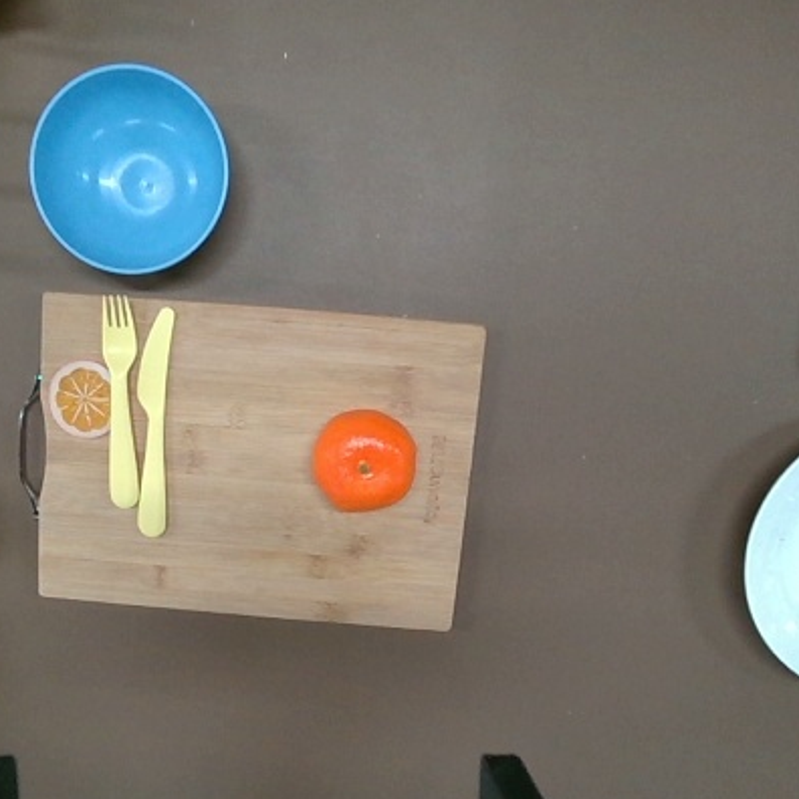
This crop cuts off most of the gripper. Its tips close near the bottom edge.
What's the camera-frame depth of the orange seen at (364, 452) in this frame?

20.9 inches

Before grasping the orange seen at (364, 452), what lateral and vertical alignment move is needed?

2.1 inches right; 1.8 inches up

